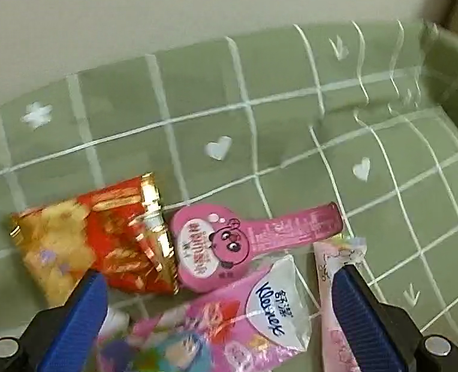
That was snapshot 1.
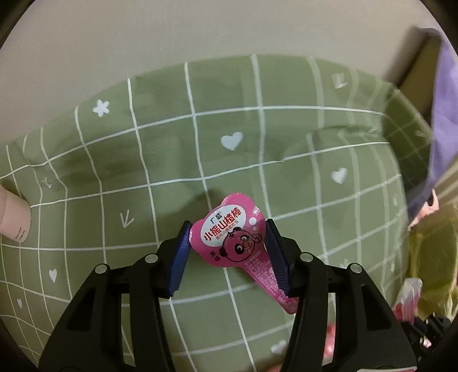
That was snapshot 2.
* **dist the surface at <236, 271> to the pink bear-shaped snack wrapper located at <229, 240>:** 3.7 cm
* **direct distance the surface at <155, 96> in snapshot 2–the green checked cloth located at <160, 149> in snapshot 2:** 4.1 cm
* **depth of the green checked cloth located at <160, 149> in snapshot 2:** 12.9 cm
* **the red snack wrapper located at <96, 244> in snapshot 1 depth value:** 18.4 cm
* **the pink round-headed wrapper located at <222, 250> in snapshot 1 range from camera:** 20.4 cm
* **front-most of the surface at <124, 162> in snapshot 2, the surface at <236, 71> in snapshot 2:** the surface at <236, 71> in snapshot 2
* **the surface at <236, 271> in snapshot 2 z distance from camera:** 12.6 cm
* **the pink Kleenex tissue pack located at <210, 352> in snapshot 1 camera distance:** 16.8 cm
